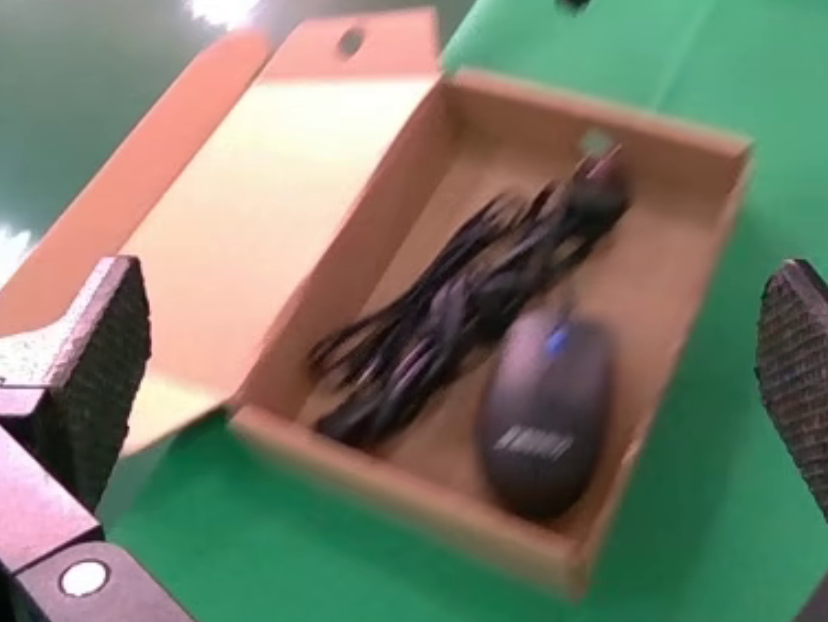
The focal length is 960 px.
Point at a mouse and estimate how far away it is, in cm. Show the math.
Pixel: (545, 409)
Endpoints: (485, 395), (604, 433)
Size in pixels = sqrt((604 - 485)^2 + (433 - 395)^2) = 125 px
Physical size: about 5.5 cm
Depth = focal length * physical size / size in pixels = 960 * 5.5 / 125 = 42.2 cm
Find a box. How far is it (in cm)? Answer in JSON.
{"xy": [286, 190], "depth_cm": 56.0}
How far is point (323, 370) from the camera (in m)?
0.52
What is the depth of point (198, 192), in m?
0.59
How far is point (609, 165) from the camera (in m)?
0.52
